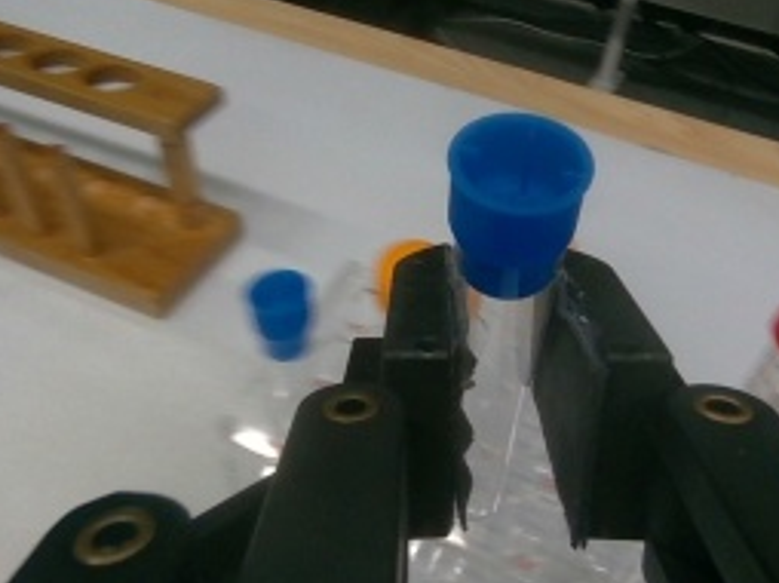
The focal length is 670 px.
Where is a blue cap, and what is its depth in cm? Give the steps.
Location: (519, 158)
Endpoints: (521, 115), (521, 296)
Size in the image = 296 - 115 = 181 px
Physical size ≈ 1.9 cm
Depth = focal length × physical size / size in the image = 670 × 1.9 / 181 = 7.0 cm
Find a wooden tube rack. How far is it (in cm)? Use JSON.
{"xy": [127, 234], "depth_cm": 31.9}
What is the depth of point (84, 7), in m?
0.521
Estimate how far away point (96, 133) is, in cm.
40.2
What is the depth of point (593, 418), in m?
0.076
